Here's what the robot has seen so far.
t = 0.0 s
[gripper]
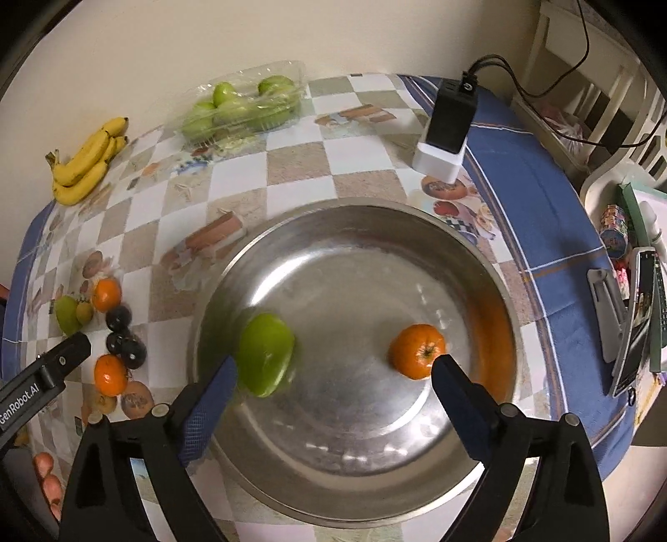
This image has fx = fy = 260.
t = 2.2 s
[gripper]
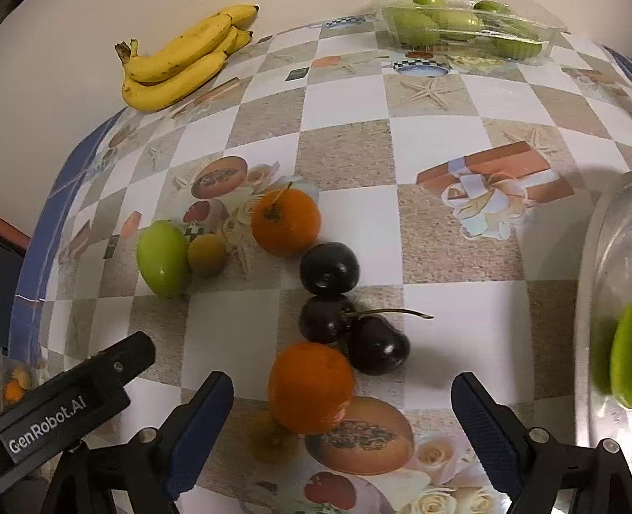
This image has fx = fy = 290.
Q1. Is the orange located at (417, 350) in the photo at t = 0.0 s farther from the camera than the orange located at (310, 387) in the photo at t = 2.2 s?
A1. yes

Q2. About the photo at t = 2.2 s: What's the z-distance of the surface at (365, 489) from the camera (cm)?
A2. 10.3 centimeters

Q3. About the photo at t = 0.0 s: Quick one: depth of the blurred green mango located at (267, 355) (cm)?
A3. 15.2 centimeters

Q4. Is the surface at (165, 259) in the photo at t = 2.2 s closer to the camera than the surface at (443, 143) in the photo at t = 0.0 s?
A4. yes

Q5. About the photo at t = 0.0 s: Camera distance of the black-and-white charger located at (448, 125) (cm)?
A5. 18.0 centimeters

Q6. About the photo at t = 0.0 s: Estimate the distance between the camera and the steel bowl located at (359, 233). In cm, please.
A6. 19.9 centimeters

